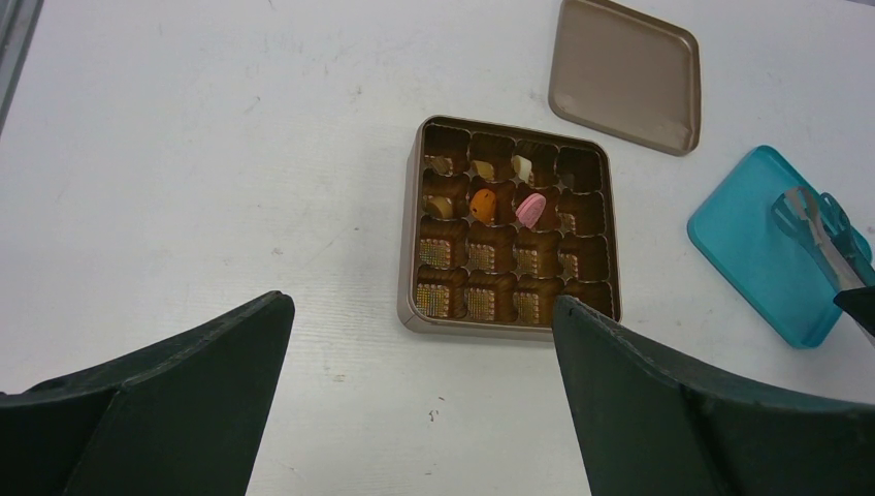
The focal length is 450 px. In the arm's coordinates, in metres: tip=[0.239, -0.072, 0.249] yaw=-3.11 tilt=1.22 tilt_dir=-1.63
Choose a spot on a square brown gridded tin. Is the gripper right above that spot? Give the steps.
Square brown gridded tin: at (487, 274)
Going straight down, the gripper lands at: (365, 363)
Error right in the image ≈ 0.099 m
Error up in the image ≈ 0.077 m
Image right, in the arm's axes = (cos(yaw), sin(yaw)) = (cos(-3.11), sin(-3.11)) = (-1.000, -0.032)
Image up, in the arm's axes = (-sin(yaw), cos(yaw)) = (0.032, -1.000)
Move = error right · image right + error up · image up = 0.099 · (-1.000, -0.032) + 0.077 · (0.032, -1.000) = (-0.097, -0.080) m
New position = tip + move = (0.239, -0.072) + (-0.097, -0.080) = (0.142, -0.152) m
Distance to move = √((-0.097)² + (-0.080)²) = 0.126 m
Lined up (within 0.02 m)? 0.126 ≥ 0.02, so no
